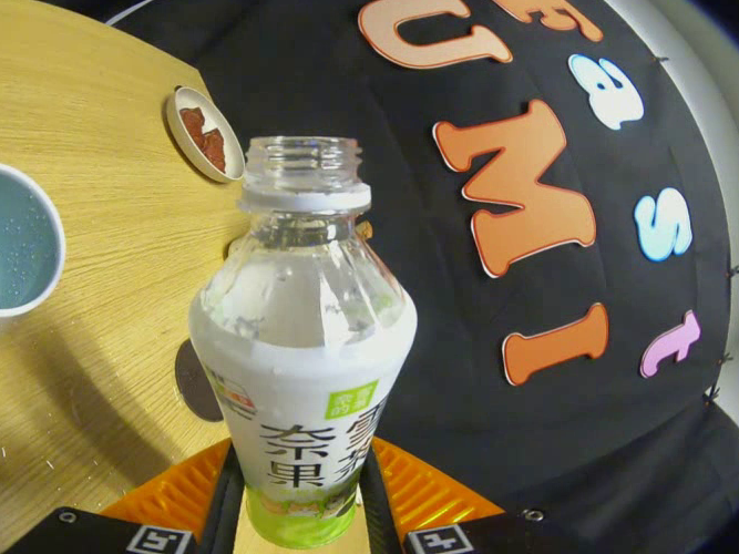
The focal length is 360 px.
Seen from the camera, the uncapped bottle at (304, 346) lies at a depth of 7.3 cm.
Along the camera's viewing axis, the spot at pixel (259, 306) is 7.6 cm out.
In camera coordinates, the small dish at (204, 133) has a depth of 54.7 cm.
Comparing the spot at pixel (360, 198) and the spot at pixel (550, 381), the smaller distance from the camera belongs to the spot at pixel (360, 198).
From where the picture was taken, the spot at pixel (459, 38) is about 62.0 cm away.
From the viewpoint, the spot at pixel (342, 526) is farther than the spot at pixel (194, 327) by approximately 5.8 cm.
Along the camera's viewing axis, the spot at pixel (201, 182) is 53.4 cm out.
